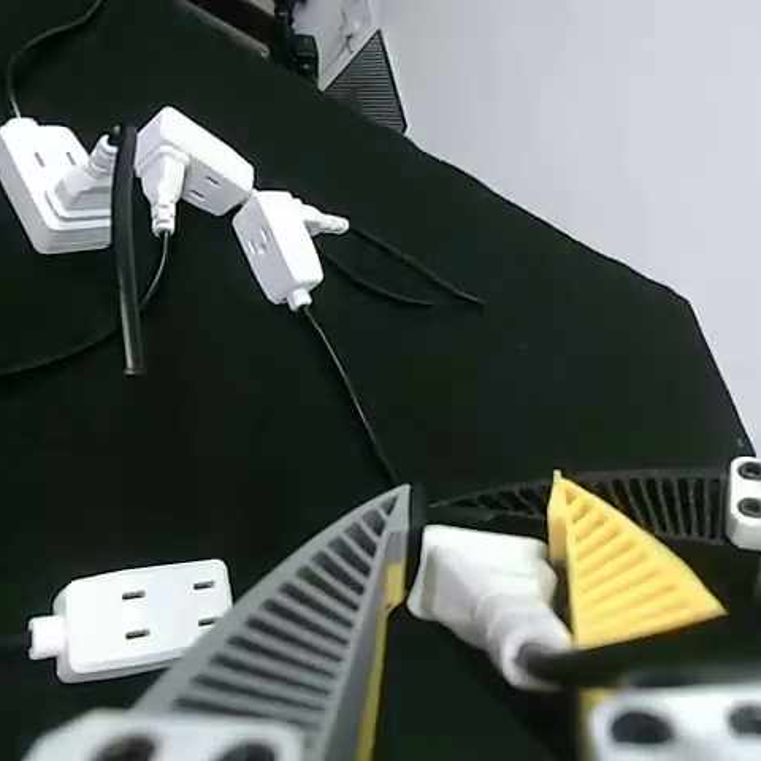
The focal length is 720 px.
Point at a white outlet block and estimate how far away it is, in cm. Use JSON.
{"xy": [132, 617], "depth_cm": 22.2}
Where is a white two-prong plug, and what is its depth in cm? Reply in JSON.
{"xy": [471, 584], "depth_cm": 10.3}
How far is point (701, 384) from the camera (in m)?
0.593
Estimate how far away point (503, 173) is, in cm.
106.1
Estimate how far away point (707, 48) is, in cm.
85.7
